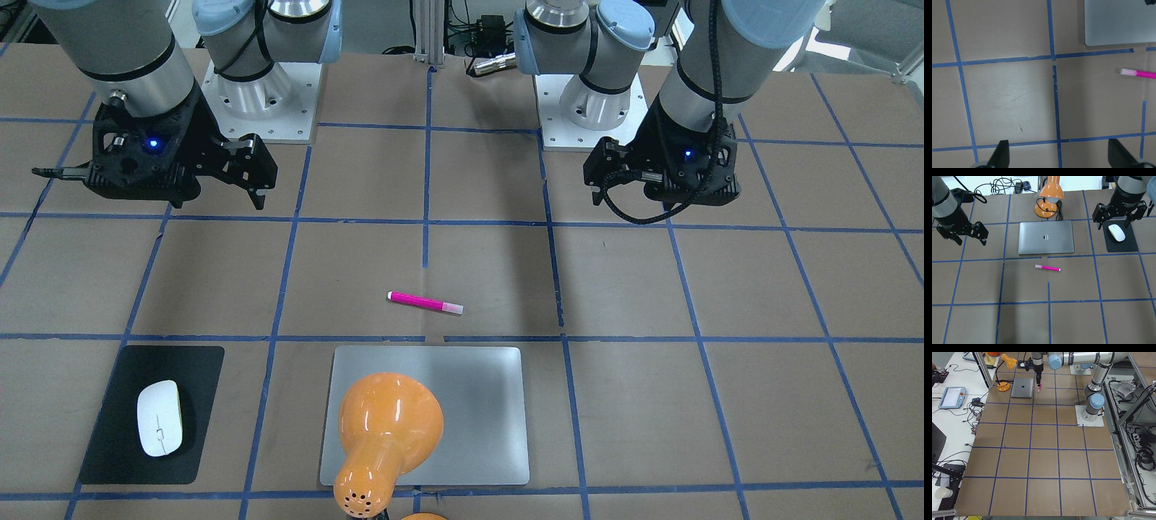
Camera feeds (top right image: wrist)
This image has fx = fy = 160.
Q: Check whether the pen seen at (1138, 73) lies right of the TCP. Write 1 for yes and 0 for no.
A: 1
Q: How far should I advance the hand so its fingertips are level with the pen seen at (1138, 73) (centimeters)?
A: Around 26.6 cm forward.
